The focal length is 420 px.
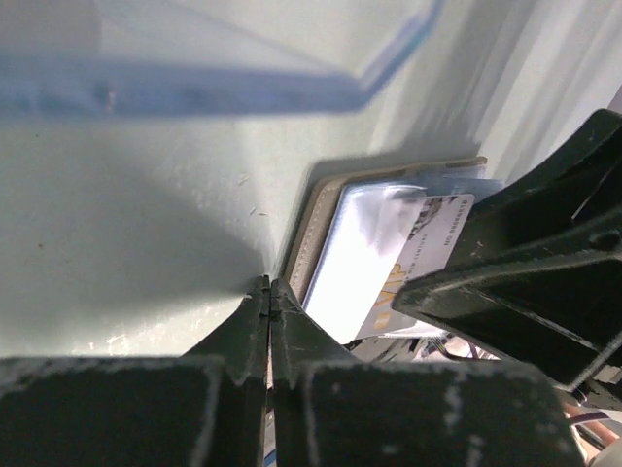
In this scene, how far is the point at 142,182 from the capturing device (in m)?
0.090

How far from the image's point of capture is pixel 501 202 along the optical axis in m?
0.203

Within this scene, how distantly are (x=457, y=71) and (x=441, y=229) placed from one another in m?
0.068

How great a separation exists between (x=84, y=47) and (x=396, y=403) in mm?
72

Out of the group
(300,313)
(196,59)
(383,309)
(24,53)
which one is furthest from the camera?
(383,309)

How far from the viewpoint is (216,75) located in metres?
0.090

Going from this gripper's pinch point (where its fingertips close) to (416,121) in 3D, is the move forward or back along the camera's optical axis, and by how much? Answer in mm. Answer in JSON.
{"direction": "forward", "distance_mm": 27}

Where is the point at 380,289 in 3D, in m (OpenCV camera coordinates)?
(0.032, 0.026, 0.201)

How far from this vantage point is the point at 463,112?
208mm

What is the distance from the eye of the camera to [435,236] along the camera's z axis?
0.657 feet

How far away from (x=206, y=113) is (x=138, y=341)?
6.8cm

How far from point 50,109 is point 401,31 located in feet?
0.355

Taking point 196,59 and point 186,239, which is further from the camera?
point 186,239

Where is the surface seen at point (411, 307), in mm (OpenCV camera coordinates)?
(43, 32, 185)

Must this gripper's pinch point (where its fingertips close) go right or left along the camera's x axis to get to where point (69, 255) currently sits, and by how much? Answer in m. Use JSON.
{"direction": "left", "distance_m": 0.037}

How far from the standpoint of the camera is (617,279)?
0.170 meters

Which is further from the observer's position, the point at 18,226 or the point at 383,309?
the point at 383,309

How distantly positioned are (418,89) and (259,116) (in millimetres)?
82

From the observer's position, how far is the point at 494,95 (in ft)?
0.746

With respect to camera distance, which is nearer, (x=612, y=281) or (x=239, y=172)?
(x=239, y=172)

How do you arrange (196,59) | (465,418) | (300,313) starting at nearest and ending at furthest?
(465,418) → (196,59) → (300,313)

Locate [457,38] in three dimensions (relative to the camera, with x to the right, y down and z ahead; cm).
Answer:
(5.6, -7.5, 16.5)

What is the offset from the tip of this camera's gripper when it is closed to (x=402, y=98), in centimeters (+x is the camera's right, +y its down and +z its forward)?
(4.8, -6.9, 0.9)

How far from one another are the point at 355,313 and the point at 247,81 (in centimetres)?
12.8

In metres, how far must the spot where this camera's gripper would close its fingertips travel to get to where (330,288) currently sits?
0.033

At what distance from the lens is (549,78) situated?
0.946 ft

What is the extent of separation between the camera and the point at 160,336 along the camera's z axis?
0.122m
